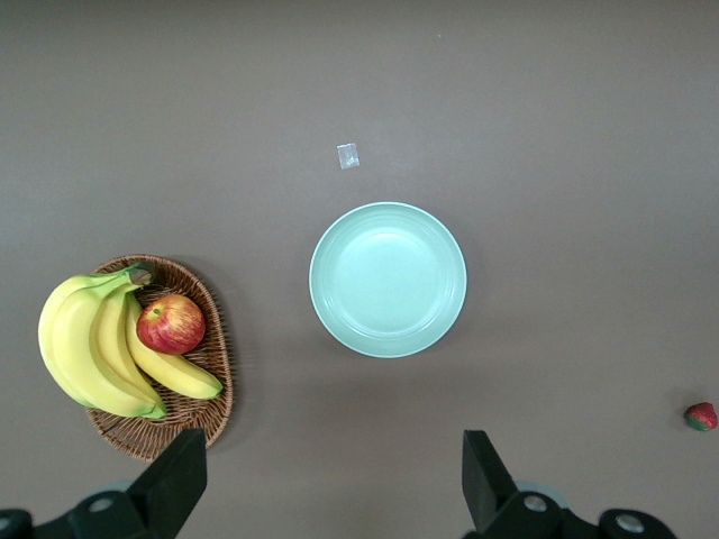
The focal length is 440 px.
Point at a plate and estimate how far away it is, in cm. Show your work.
Location: (388, 272)
Endpoints: (309, 280), (465, 280)
Apparent size = 465 - 309 = 156 px
Actual size ≈ 19.7 cm
Distance from the camera = focal length * actual size / apparent size = 440 * 19.7 / 156 = 55.6 cm
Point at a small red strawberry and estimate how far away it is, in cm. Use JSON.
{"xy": [700, 416], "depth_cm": 55.3}
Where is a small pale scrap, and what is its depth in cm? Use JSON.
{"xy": [345, 151], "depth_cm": 56.1}
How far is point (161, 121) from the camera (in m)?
0.569
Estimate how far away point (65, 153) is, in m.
0.580
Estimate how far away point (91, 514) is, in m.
0.099
